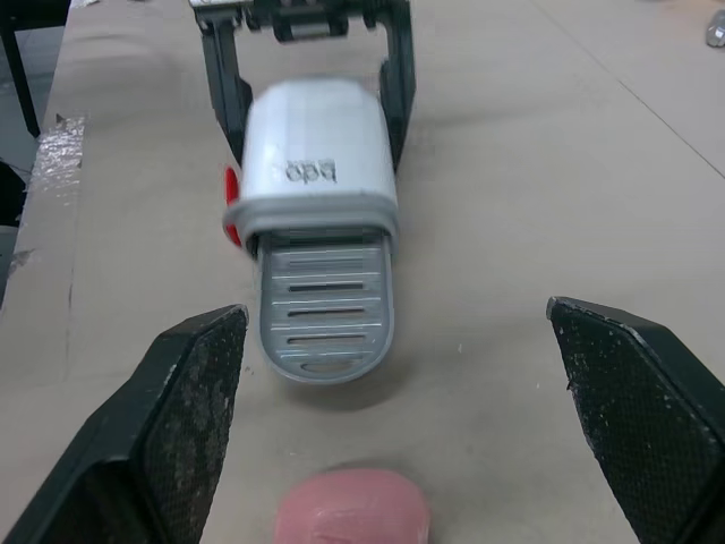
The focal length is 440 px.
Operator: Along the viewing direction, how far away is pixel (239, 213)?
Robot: 18.0 cm
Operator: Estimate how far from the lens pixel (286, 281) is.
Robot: 18.1 cm
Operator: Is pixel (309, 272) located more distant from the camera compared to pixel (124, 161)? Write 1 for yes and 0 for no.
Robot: 0
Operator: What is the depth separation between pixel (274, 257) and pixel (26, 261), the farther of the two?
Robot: 2.8 cm
